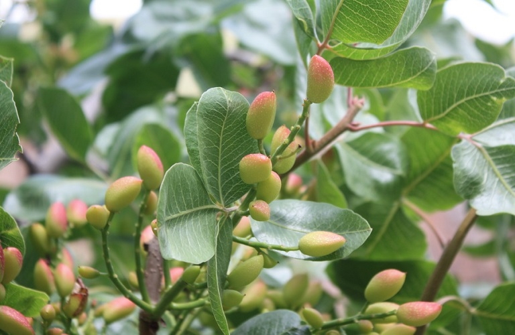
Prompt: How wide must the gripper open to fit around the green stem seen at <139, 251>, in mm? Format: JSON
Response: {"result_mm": 3}

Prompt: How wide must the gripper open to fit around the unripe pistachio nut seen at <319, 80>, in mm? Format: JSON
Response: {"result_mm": 11}

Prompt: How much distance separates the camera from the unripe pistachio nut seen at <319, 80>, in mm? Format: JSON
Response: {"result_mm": 370}

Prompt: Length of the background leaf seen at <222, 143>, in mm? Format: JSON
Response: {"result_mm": 51}

